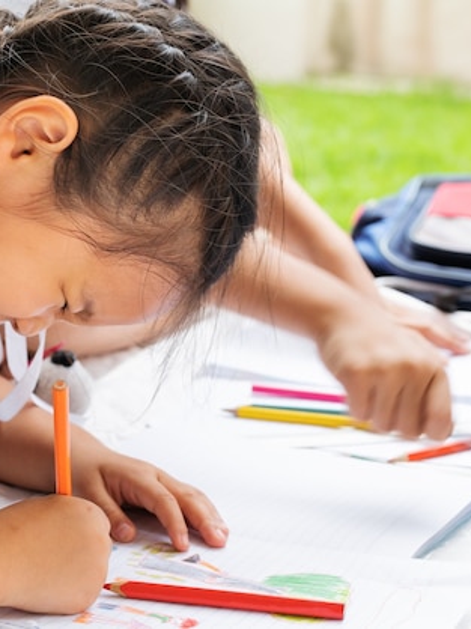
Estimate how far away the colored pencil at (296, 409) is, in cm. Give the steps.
Edge pixels: (248, 405), (347, 412)
True size across the line of sight ≈ 9.5 cm
Size in the image = √((347 − 248)² + (412 − 405)²) = 99 px
Focal length ≈ 2190 px
Depth = focal length × true size ÷ size in the image = 2190 × 9.5 ÷ 99 = 210.2 cm
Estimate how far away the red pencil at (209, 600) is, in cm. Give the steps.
Edge pixels: (103, 587), (344, 611)
True size across the line of sight ≈ 18.7 cm
Size in the image = √((344 − 103)² + (611 − 587)²) = 242 px
Depth = focal length × true size ÷ size in the image = 2190 × 18.7 ÷ 242 = 169.2 cm
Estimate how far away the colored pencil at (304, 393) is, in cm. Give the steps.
Edge pixels: (251, 389), (345, 399)
True size across the line of sight ≈ 9.3 cm
Size in the image = √((345 − 251)² + (399 − 389)²) = 95 px
Depth = focal length × true size ÷ size in the image = 2190 × 9.3 ÷ 95 = 214.4 cm
